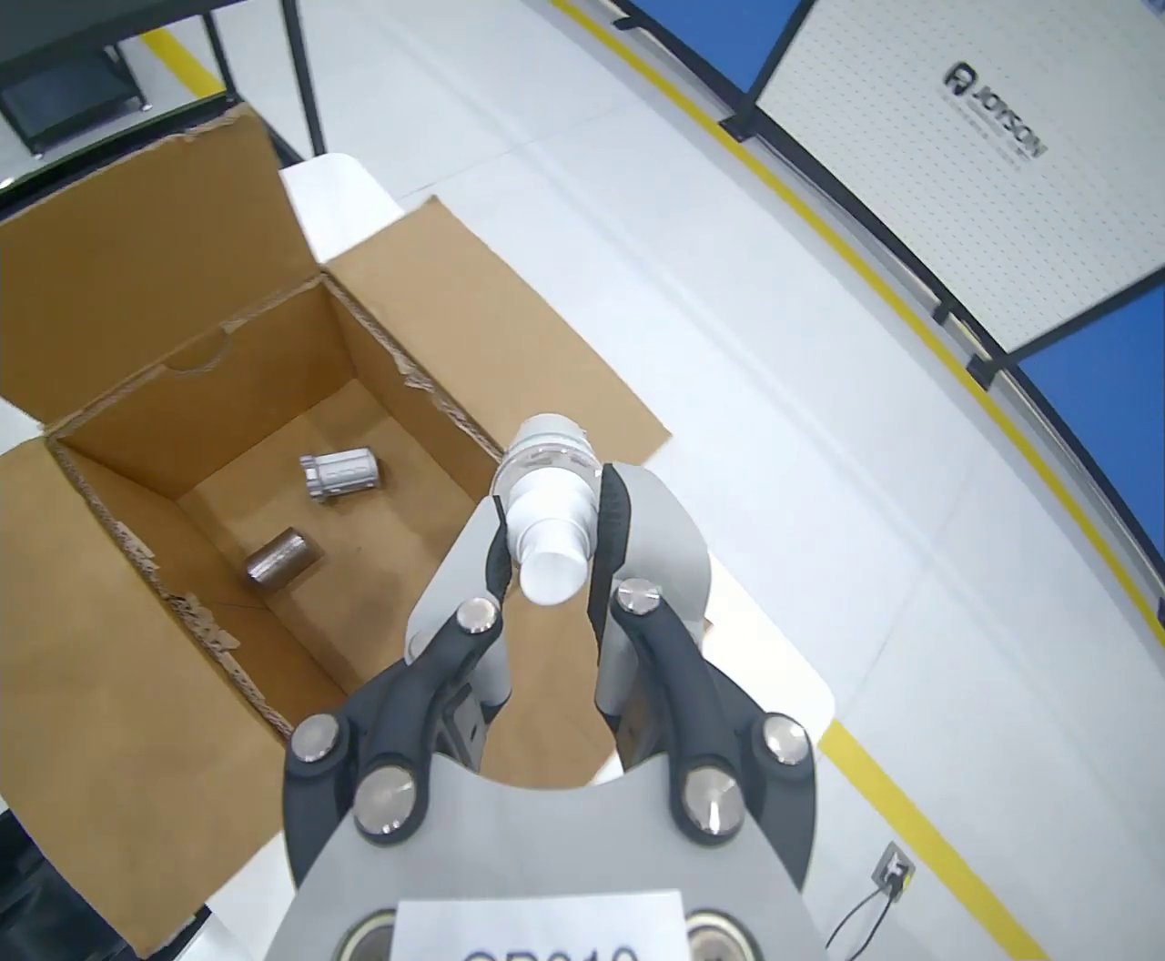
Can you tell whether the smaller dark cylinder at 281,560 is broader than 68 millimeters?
no
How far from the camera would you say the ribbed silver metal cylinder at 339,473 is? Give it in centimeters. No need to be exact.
41
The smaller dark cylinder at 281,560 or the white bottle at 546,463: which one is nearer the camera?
white bottle
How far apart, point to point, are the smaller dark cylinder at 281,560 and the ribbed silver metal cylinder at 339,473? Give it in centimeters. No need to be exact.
9
